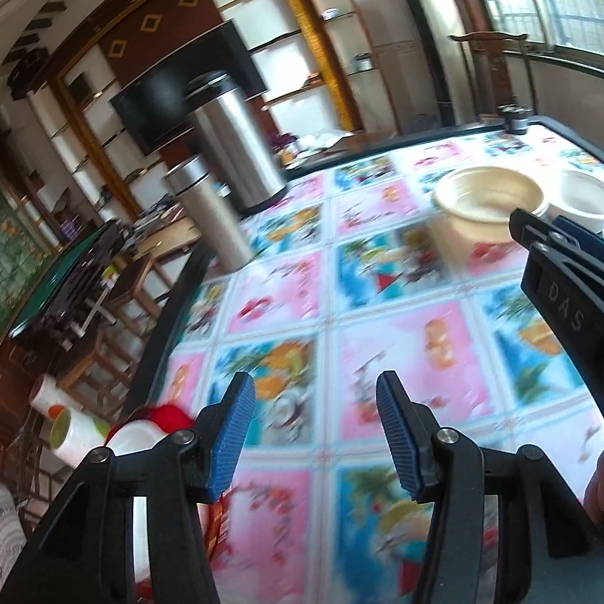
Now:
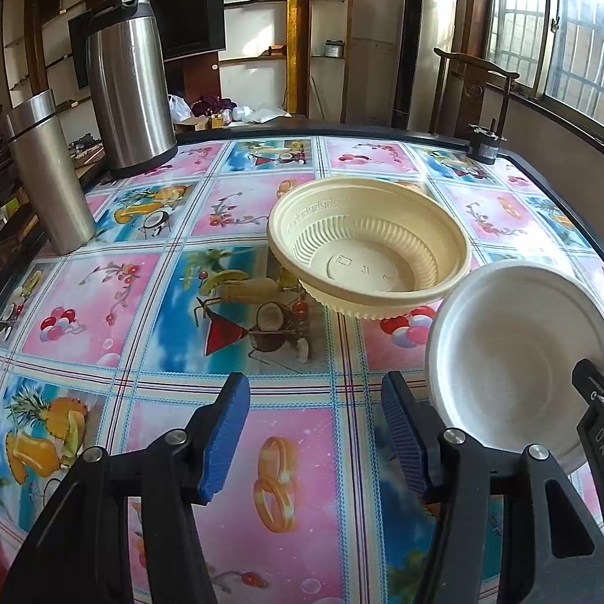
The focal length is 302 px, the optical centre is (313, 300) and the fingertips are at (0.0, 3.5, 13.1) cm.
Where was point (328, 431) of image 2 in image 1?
[459, 311]
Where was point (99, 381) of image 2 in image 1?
[308, 327]
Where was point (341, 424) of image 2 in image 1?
[465, 306]
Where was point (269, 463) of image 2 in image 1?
[432, 333]
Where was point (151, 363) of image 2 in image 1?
[344, 306]
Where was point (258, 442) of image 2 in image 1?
[422, 325]
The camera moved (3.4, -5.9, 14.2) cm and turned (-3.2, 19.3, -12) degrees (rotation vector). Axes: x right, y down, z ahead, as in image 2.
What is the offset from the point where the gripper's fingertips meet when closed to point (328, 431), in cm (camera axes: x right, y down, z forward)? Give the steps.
Match in image 1: (459, 311)
Lens distortion: large, but it mostly cancels out here
Without the rotation = (459, 311) rotated by (3.2, -19.3, 12) degrees = (345, 311)
Parallax in y = 311 - 431 = -120 px
Pixels from centre = 311 - 300 = 11 px
Depth = (focal length · move down - pixels from centre · move ahead) / parallax = (302 · (-5.9) - 11 · 14.2) / (-120) = (-1781.8 - 156.2) / (-120) = -1938 / (-120) = 16.1 cm
Right of the camera ≈ 0.8 cm
Down from the camera ≈ 7.6 cm
From the fingertips = (right, down, depth) - fingertips = (0.8, 7.6, 16.1) - (0.0, 3.5, 13.1) = (0.8, 4.1, 3.0) cm
Would closing now pinch that exact spot? no
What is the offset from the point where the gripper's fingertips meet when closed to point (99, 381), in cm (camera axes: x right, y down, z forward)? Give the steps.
Match in image 1: (308, 327)
Lens distortion: too large to triangulate
Estimated depth ≈ 16.8 cm
Right of the camera ≈ -15.2 cm
Down from the camera ≈ 5.7 cm
From the fingertips = (right, down, depth) - fingertips = (-15.2, 5.7, 16.8) - (0.0, 3.5, 13.1) = (-15.2, 2.2, 3.7) cm
Would closing now pinch that exact spot? no
